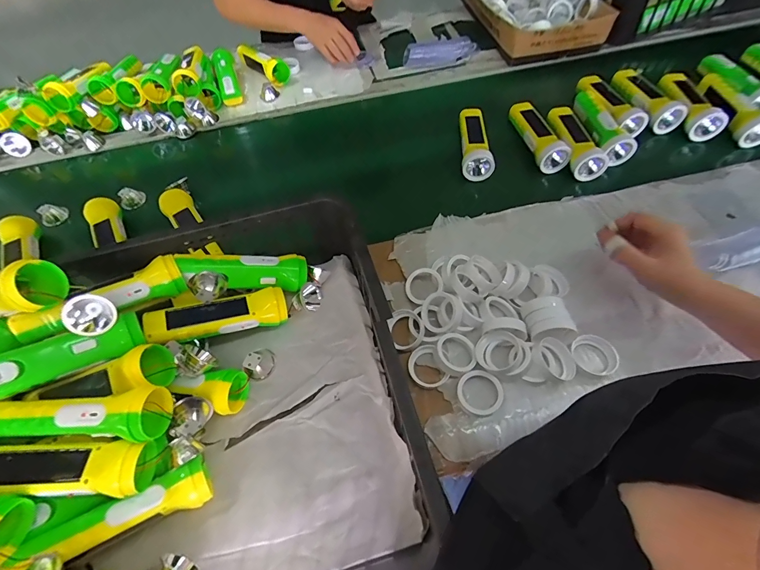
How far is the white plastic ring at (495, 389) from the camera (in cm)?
43.5
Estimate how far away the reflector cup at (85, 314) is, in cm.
38.1
